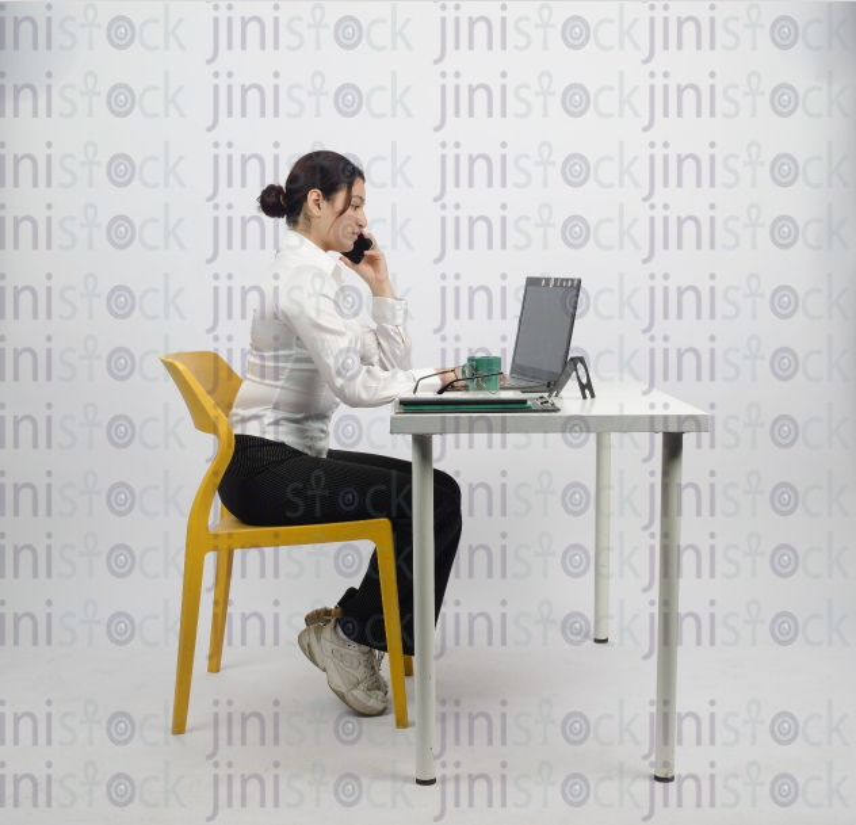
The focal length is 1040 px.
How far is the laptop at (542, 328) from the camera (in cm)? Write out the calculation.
Opposite edges: (555, 277), (532, 391)
Physical span ~ 27.2 cm
Span in the image = sqrt((555 - 532)**2 + (391 - 277)**2) = 116 px
Depth = focal length * physical span / span in the image = 1040 * 27.2 / 116 = 243.9 cm
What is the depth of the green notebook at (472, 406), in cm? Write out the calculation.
Opposite edges: (398, 406), (531, 405)
Physical span ~ 24.9 cm
Span in the image = sqrt((531 - 398)**2 + (406 - 405)**2) = 133 px
Depth = focal length * physical span / span in the image = 1040 * 24.9 / 133 = 194.7 cm
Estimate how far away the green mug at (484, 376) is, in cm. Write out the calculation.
Opposite edges: (462, 374), (501, 374)
Physical span ~ 8.4 cm
Span in the image = 501 - 462 = 39 px
Depth = focal length * physical span / span in the image = 1040 * 8.4 / 39 = 224.0 cm
